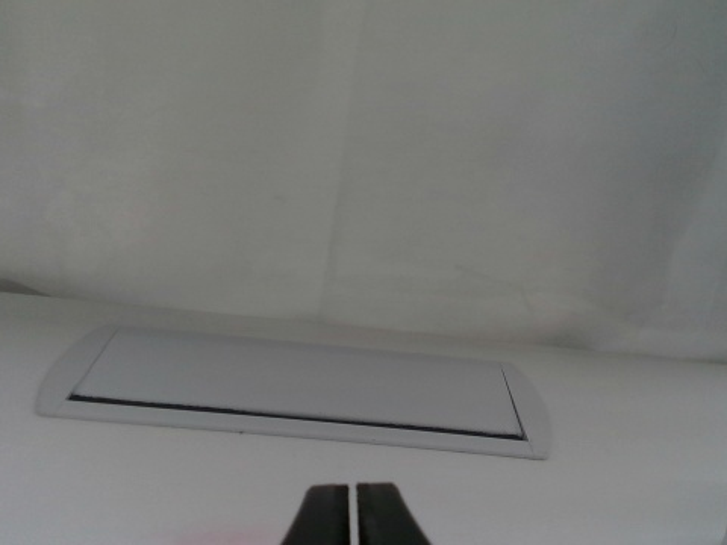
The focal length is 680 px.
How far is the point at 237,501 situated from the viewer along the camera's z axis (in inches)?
15.14

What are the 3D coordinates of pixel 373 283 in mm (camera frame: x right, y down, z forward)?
(8, 10, 577)

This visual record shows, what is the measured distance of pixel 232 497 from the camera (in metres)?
0.39

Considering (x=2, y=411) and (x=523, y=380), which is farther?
(x=523, y=380)

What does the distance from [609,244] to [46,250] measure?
0.46 m

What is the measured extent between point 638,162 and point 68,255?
46.4 cm

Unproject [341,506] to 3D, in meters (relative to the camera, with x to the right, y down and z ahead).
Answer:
(-0.003, 0.031, 0.091)

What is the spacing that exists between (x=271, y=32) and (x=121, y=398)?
0.27 metres

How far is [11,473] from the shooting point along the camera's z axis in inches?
15.21

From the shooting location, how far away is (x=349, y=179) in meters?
0.53

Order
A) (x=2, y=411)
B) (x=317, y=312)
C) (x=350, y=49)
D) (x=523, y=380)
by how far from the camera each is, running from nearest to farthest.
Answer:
(x=2, y=411), (x=350, y=49), (x=523, y=380), (x=317, y=312)

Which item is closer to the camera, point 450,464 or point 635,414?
point 450,464

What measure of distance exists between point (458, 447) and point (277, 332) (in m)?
0.19

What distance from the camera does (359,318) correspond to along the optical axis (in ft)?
1.94

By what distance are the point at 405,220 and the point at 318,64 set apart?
0.14 meters

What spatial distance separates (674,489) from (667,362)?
0.18m

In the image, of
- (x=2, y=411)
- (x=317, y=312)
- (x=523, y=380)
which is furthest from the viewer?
(x=317, y=312)

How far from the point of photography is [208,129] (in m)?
0.52

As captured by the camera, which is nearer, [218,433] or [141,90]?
[218,433]

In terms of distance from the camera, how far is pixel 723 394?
0.55 metres

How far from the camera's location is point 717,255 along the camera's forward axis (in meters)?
0.56

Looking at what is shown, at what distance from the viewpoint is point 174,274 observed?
0.58 meters

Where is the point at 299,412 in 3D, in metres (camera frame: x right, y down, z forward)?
(-0.044, 0.095, 0.467)
